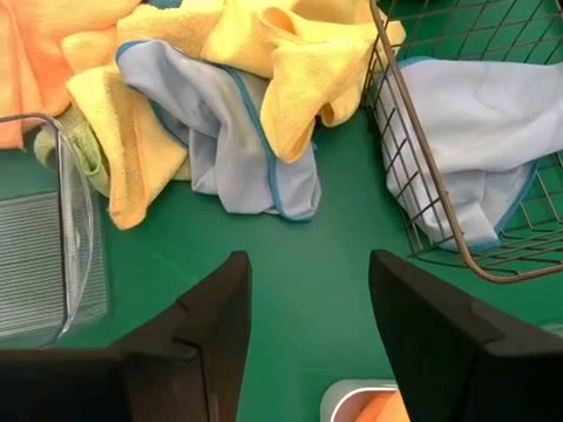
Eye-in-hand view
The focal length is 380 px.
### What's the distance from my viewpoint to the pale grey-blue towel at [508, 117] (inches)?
About 13.4 inches.

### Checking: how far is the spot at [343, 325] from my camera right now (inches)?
About 13.2 inches.

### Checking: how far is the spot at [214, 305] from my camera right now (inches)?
About 2.9 inches.

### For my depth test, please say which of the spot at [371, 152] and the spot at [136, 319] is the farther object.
The spot at [371, 152].

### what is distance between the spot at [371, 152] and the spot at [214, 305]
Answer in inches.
About 12.9 inches.

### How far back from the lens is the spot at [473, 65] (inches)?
About 13.9 inches.

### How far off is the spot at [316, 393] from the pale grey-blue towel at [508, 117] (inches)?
About 11.5 inches.

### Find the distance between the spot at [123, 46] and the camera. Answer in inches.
About 11.8 inches.

